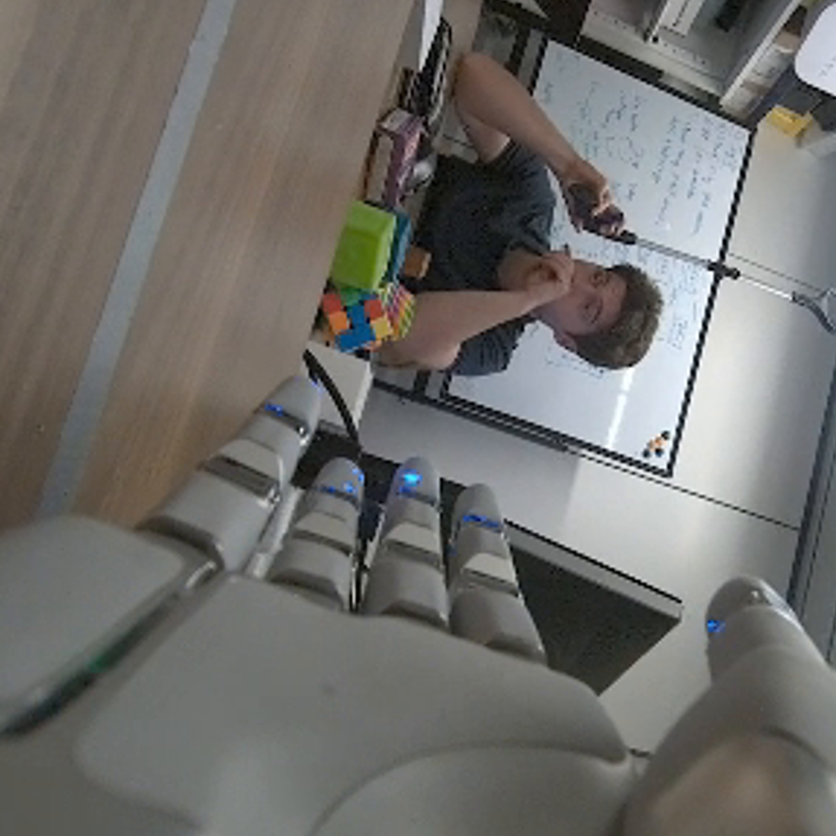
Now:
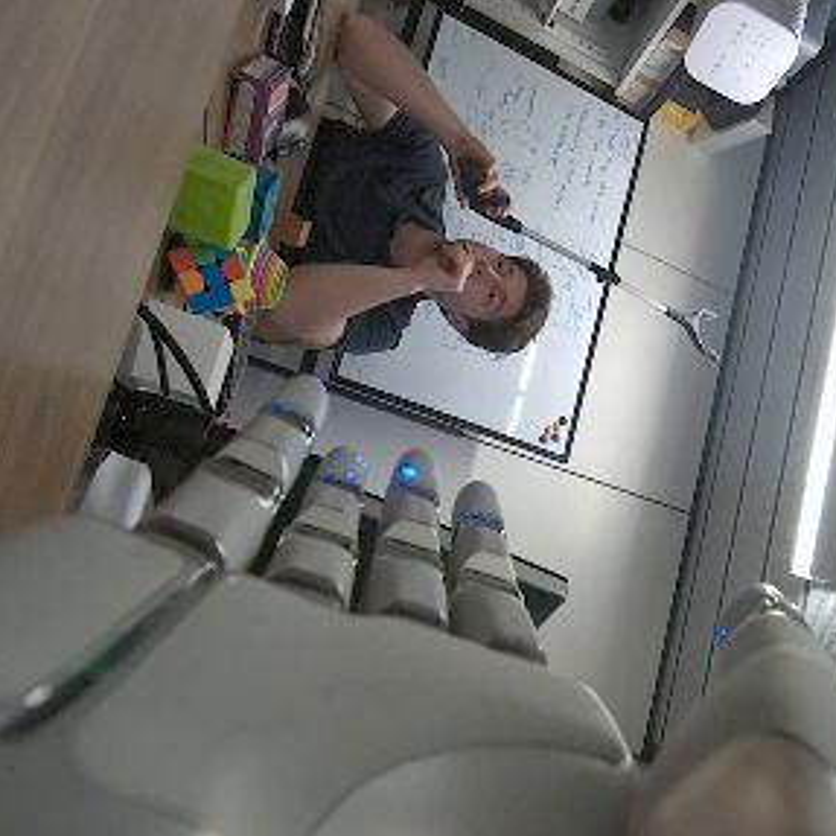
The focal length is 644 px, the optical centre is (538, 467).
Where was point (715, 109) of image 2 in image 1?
[826, 110]
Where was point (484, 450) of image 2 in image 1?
[587, 464]
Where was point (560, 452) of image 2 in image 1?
[663, 467]
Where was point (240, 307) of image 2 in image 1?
[379, 342]
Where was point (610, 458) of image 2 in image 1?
[715, 473]
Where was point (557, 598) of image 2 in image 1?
[670, 619]
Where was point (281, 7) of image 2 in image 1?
[415, 65]
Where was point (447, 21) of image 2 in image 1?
[552, 48]
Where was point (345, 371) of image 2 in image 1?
[454, 389]
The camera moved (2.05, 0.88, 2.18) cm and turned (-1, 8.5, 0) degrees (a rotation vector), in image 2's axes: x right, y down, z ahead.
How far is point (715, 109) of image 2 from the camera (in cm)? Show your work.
Same point in image 1: (826, 110)
Lens distortion: small, but non-square pixels can throw off triangulation
Depth ~ 259.7 cm
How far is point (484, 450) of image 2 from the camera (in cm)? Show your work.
Same point in image 1: (587, 464)
Lens distortion: small
With the camera's turn undone = (587, 464) rotated by (1, -8.5, 0) degrees = (491, 453)
Shift in x = 491 - 484 = 7 px, too small to triangulate
Depth ~ 231.9 cm
